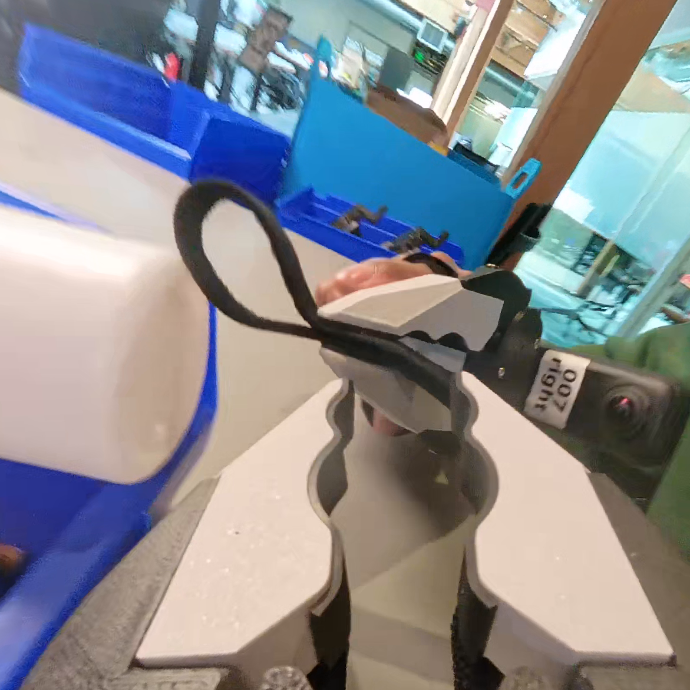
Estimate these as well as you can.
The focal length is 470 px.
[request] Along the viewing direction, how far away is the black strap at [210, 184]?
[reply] 13.8cm
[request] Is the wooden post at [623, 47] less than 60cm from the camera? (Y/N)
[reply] N
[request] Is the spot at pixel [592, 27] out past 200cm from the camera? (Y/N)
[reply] N
